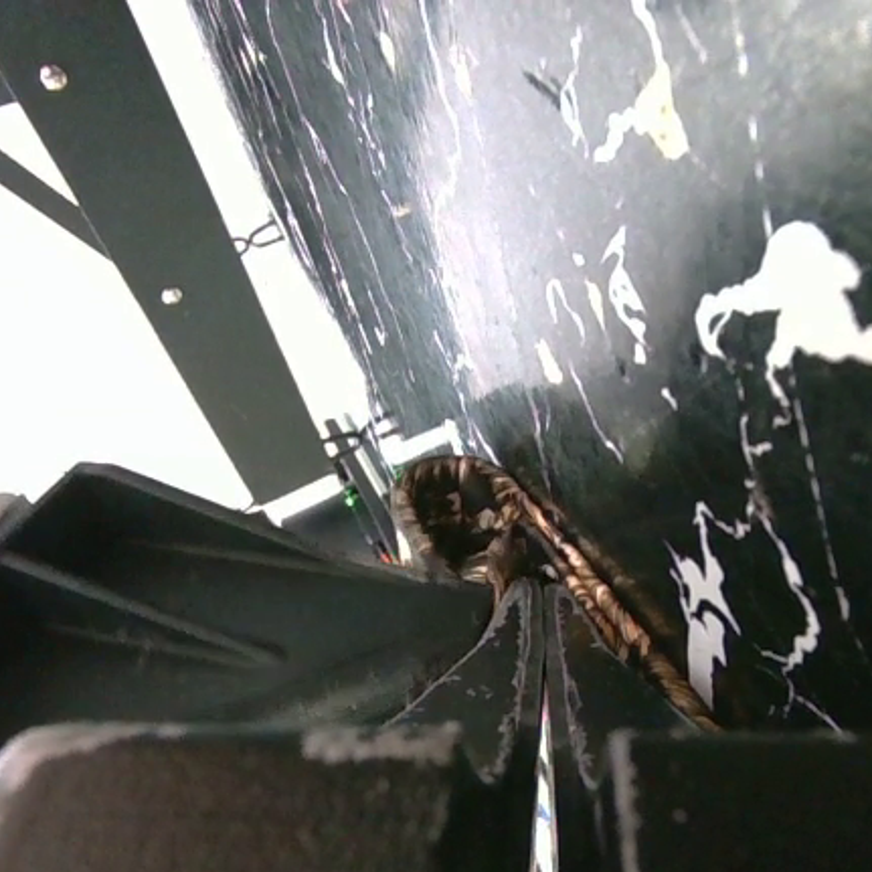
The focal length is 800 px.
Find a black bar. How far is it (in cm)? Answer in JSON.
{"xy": [112, 136], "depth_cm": 30.7}
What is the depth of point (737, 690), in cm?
9.6
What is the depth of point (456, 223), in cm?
11.4
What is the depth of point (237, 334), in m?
0.387
